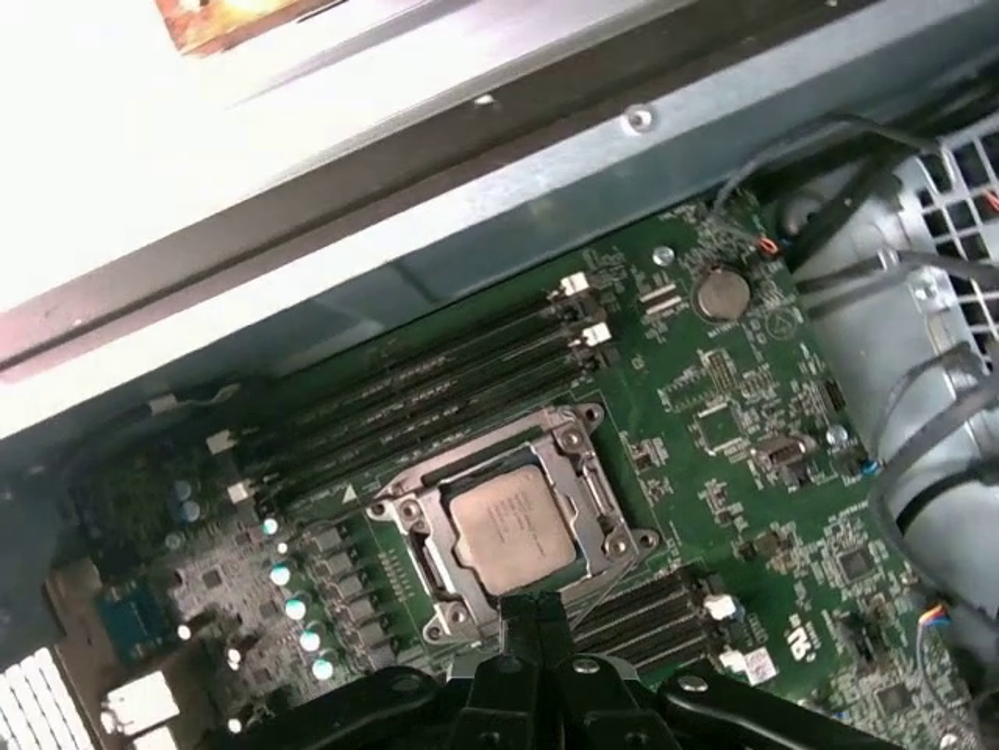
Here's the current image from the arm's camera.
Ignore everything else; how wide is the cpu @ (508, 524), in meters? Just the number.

0.044

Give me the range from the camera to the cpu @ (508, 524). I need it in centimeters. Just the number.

24.2

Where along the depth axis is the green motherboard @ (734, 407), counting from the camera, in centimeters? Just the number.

25.0

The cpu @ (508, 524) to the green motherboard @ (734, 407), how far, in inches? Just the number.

4.0

